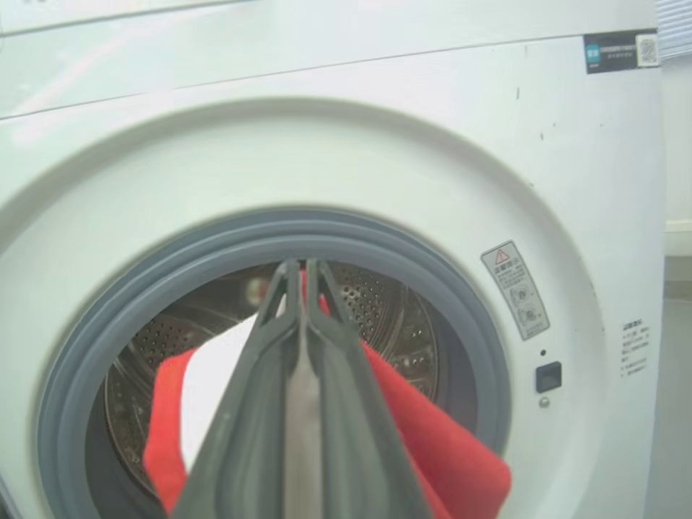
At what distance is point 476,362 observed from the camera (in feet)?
0.924

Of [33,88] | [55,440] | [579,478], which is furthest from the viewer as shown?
[579,478]

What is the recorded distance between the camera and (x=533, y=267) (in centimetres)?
27.4

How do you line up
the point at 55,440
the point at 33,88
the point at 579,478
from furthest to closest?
the point at 579,478, the point at 55,440, the point at 33,88

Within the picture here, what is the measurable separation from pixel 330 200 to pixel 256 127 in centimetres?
6.2

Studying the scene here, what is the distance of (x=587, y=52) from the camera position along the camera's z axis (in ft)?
0.746

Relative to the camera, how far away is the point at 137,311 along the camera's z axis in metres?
0.206

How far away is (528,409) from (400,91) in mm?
269

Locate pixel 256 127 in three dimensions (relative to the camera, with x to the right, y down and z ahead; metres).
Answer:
(-0.051, -0.076, 0.198)

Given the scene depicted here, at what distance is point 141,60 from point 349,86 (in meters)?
0.109

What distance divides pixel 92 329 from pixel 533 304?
0.305 meters

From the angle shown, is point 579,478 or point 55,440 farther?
point 579,478

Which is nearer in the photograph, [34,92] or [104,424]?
[34,92]

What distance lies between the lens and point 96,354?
205 mm

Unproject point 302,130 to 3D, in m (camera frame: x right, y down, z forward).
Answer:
(-0.026, -0.076, 0.205)

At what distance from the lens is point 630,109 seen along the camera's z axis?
24.4cm

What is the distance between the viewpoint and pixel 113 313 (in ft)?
0.671

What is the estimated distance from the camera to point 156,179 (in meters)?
0.193

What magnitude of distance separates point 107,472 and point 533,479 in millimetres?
349

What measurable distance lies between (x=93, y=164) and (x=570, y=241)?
0.307 m

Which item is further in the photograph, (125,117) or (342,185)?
(342,185)

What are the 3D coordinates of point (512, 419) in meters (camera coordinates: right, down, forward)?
(0.136, 0.131, 0.307)

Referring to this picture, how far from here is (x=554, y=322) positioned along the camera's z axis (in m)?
0.291
